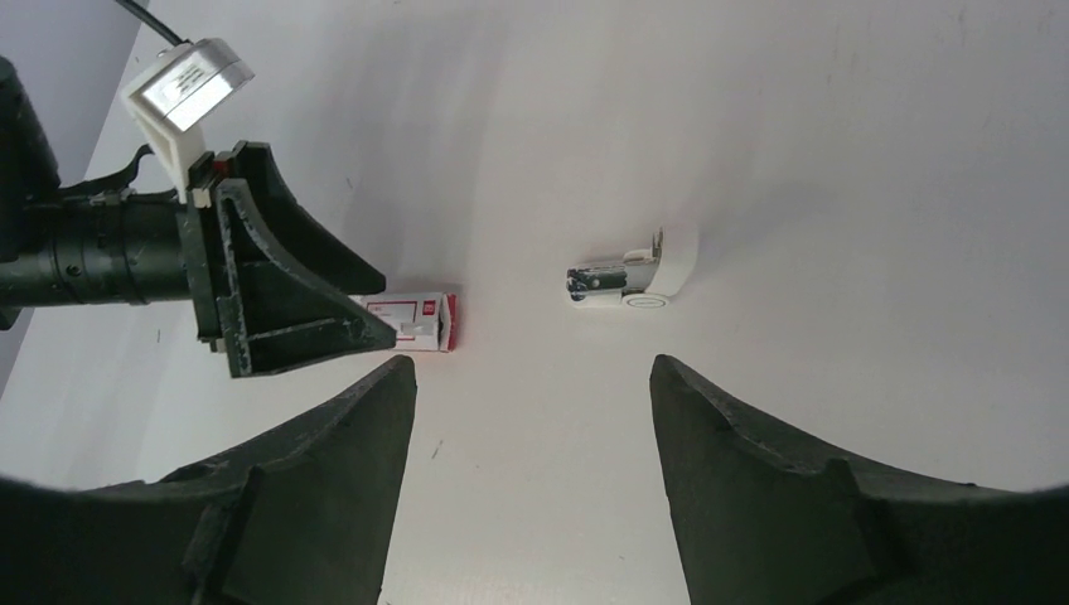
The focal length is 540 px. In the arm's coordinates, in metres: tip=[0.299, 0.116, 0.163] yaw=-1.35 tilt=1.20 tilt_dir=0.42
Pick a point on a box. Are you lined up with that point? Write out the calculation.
Box: pixel (421, 314)
Spot straight below the gripper: (668, 405)
Gap right in the picture ≈ -0.153 m
Gap up in the picture ≈ 0.063 m
Picture right, in the arm's axes = (cos(yaw), sin(yaw)) = (cos(-1.35), sin(-1.35)) = (0.219, -0.976)
Picture up, in the arm's axes = (-sin(yaw), cos(yaw)) = (0.976, 0.219)
Move = gap right × picture right + gap up × picture up = -0.153 × (0.219, -0.976) + 0.063 × (0.976, 0.219) = (0.028, 0.163) m
New position = tip + move = (0.299, 0.116) + (0.028, 0.163) = (0.327, 0.279) m
Distance to move = √(0.028² + 0.163²) = 0.165 m
Lined up (within 0.02 m)? 0.165 ≥ 0.02, so no
